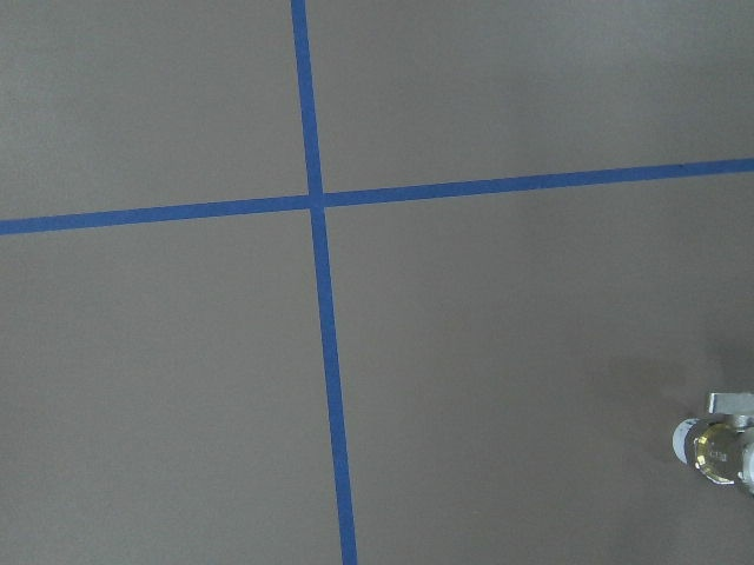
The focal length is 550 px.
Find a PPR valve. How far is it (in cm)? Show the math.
Position in the image: (713, 444)
Edges: (713, 393), (713, 482)
Size in the image = 482 - 393 = 89 px
True size ~ 5.9 cm
Depth = focal length * true size / size in the image = 550 * 5.9 / 89 = 36.5 cm
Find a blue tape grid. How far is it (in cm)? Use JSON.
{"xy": [318, 200], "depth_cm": 39.0}
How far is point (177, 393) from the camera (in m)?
0.38
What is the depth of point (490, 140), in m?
0.40
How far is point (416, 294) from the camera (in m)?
0.39
